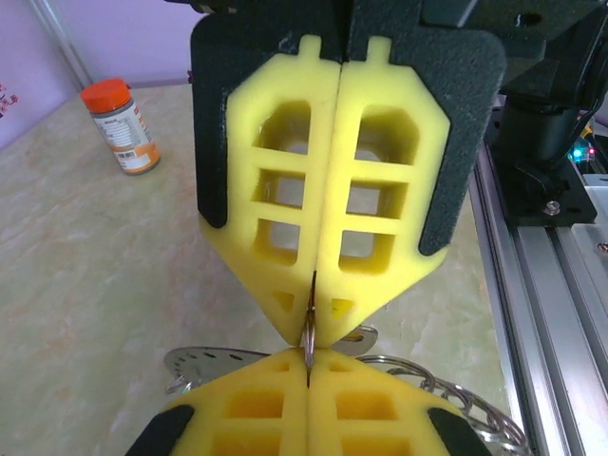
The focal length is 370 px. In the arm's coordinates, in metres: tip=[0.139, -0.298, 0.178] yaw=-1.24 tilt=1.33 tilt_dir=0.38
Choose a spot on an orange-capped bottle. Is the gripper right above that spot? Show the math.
Orange-capped bottle: at (110, 104)
Going straight down, the gripper lands at: (308, 344)
Offset right in the picture ≈ -0.247 m
Offset up in the picture ≈ 0.353 m
Picture right, in the arm's axes = (cos(yaw), sin(yaw)) = (cos(-1.24), sin(-1.24)) = (0.325, -0.946)
Picture up, in the arm's axes = (-sin(yaw), cos(yaw)) = (0.946, 0.325)
Move = offset right × picture right + offset up × picture up = -0.247 × (0.325, -0.946) + 0.353 × (0.946, 0.325) = (0.254, 0.348) m
Goal = tip + move = (0.139, -0.298) + (0.254, 0.348) = (0.393, 0.050) m
Distance to move = √(0.254² + 0.348²) = 0.431 m
Lined up (within 0.02 m)? 0.431 ≥ 0.02, so no
